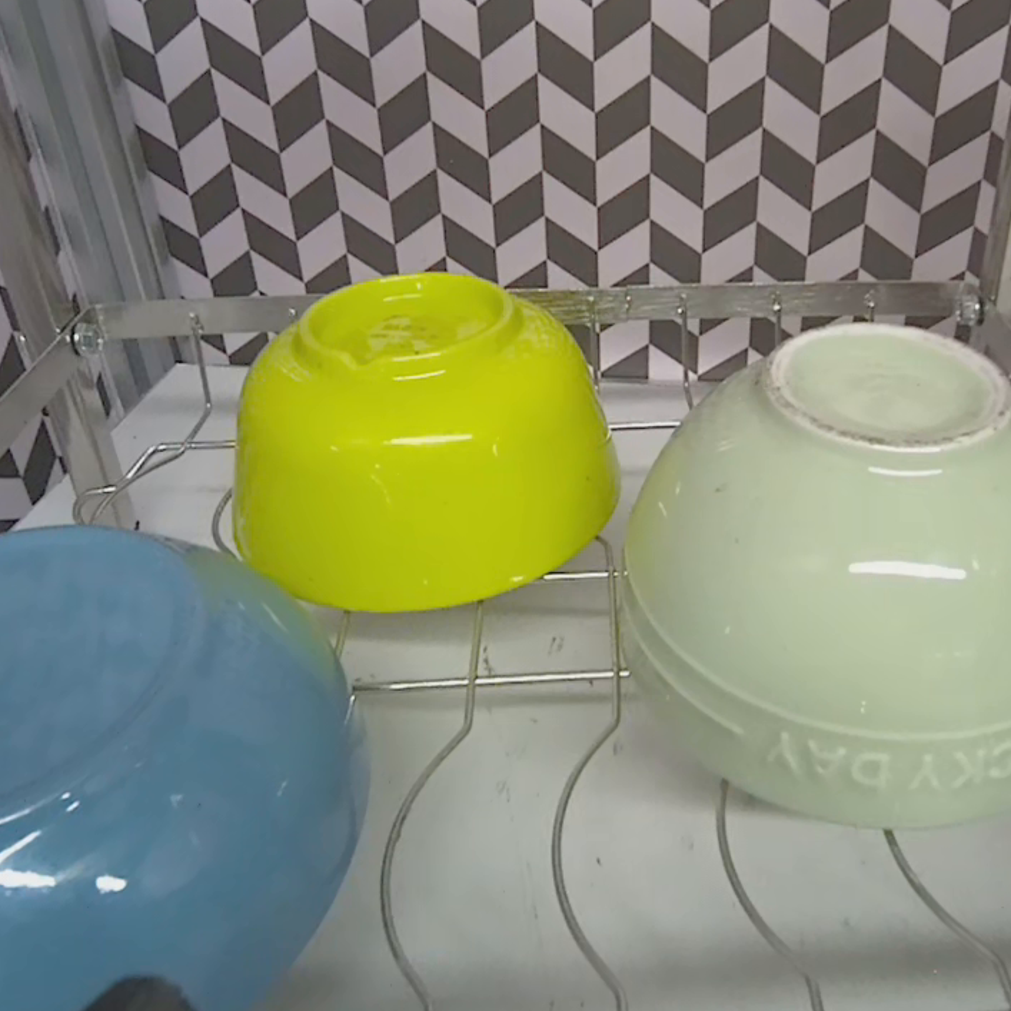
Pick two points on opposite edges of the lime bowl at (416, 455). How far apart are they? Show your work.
True size ~ 11.5 cm
Edge pixels: (236, 455), (608, 429)
Size in pixels = sqrt((608 - 236)**2 + (455 - 429)**2) = 373 px
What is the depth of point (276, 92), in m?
0.437
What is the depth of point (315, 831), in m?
0.179
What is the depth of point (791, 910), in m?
0.230
